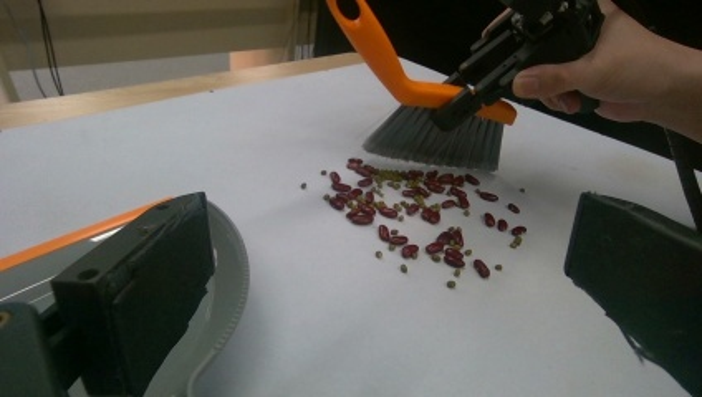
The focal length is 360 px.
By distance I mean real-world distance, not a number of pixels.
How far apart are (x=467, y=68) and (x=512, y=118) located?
6.1 cm

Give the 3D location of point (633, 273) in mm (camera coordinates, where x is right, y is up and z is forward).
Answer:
(59, -16, 74)

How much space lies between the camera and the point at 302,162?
0.340 metres

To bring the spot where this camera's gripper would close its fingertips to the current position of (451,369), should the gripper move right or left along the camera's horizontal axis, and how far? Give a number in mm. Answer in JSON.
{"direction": "right", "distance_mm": 45}

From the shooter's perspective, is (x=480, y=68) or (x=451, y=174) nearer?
(x=480, y=68)

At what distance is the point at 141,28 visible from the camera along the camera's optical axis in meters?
1.329

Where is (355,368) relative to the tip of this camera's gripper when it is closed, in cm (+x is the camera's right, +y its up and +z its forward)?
(-0.7, -8.1, 7.4)

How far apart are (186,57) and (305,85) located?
1244 mm

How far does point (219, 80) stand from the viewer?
20.47 inches

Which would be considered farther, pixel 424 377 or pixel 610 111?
pixel 610 111

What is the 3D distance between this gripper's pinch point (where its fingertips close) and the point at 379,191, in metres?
0.207

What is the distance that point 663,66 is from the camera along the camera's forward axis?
0.839ft

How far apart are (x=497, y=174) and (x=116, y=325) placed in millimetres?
378

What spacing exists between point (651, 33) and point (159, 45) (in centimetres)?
157.3

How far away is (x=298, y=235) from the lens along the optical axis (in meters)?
0.260

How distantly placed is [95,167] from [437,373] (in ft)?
0.962

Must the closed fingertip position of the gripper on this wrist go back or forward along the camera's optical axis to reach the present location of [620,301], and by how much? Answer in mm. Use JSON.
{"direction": "back", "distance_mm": 36}

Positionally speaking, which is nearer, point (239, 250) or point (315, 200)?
point (239, 250)

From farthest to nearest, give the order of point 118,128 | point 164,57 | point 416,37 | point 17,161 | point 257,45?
point 257,45
point 164,57
point 416,37
point 118,128
point 17,161

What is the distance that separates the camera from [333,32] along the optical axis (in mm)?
1425

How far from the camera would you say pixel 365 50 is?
0.273 m

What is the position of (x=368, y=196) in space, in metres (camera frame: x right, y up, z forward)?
(0.015, 0.002, 0.309)

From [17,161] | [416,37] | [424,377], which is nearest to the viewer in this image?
[424,377]

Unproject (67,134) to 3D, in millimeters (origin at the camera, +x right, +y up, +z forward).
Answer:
(-253, 57, 317)

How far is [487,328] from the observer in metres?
0.219

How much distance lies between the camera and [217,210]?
0.748ft

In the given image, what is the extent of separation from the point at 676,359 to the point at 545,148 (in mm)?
442
